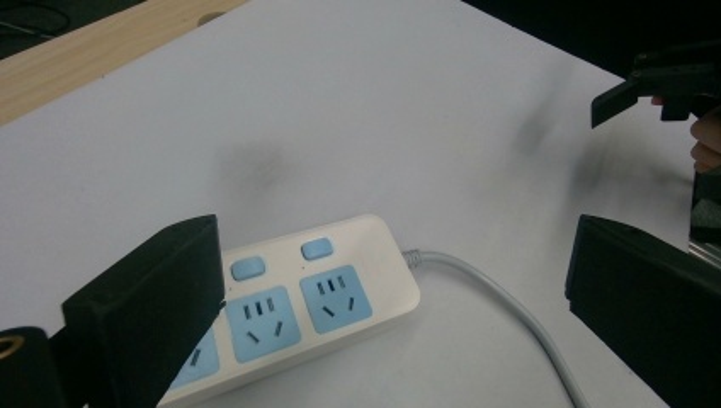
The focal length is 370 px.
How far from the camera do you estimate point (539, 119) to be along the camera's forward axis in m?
0.383

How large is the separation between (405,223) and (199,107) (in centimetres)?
19.8

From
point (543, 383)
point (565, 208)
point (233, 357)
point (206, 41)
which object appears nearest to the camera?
point (233, 357)

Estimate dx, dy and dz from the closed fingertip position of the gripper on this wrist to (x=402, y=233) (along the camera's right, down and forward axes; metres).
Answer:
(0.022, 0.015, 0.168)

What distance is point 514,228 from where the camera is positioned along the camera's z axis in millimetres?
303

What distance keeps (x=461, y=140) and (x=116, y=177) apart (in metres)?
0.286

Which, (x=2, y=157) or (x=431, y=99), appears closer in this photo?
(x=2, y=157)

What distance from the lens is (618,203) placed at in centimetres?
33.9

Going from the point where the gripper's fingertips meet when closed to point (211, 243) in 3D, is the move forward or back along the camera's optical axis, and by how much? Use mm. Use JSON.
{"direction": "back", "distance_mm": 29}

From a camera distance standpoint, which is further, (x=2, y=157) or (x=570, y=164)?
(x=570, y=164)

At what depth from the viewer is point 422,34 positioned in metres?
0.426

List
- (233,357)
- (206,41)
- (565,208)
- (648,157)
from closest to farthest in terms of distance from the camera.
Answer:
(233,357) → (565,208) → (206,41) → (648,157)

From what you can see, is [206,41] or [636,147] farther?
[636,147]

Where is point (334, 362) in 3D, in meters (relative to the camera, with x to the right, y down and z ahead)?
(-0.016, 0.097, 0.225)

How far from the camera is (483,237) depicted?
0.293 metres

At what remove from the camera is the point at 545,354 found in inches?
9.83

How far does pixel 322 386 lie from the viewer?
21.7cm

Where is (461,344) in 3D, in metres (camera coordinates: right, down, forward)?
(0.067, 0.093, 0.244)

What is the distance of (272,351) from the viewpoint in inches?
7.59

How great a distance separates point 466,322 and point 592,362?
92mm

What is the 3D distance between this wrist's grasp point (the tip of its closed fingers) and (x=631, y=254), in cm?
6.0

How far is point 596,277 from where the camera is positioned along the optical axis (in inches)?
3.14

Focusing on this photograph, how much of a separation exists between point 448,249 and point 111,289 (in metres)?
0.247

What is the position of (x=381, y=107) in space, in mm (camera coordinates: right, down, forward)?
(20, -92, 351)

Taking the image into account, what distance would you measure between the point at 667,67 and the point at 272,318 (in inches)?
13.27

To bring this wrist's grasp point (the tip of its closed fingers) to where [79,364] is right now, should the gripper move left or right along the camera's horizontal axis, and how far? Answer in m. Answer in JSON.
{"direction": "left", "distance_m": 0.053}

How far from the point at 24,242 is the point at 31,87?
0.506ft
